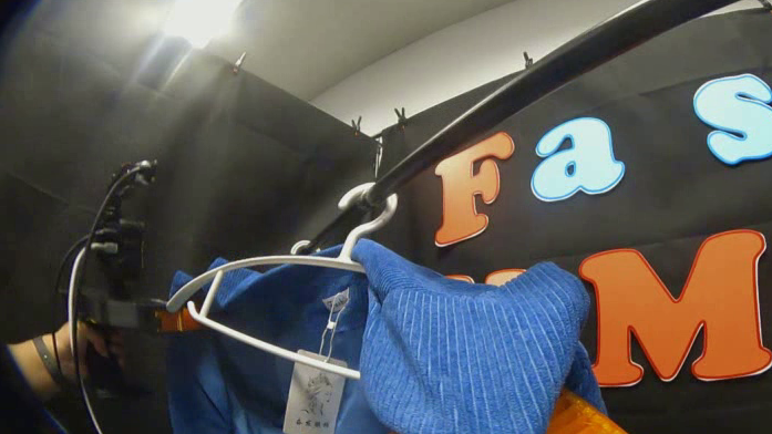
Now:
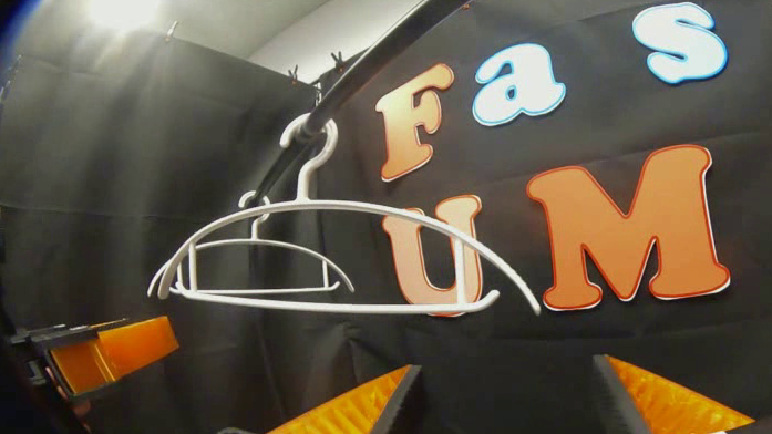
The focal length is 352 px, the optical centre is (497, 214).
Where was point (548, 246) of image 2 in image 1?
[595, 325]
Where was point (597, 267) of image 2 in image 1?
[642, 347]
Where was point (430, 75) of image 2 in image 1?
[490, 144]
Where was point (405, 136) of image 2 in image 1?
[462, 203]
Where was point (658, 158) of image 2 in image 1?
[713, 243]
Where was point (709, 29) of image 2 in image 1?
[768, 103]
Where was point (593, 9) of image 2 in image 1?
[654, 82]
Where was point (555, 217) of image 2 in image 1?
[605, 298]
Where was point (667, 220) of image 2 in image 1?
[716, 305]
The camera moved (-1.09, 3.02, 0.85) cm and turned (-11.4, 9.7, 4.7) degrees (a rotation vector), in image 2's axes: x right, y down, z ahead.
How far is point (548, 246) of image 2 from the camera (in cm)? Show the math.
Same point in image 1: (595, 325)
Lens distortion: too large to triangulate
Depth ≈ 69.8 cm
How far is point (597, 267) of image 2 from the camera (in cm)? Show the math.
Same point in image 1: (642, 347)
Lens distortion: too large to triangulate
Depth ≈ 65.7 cm
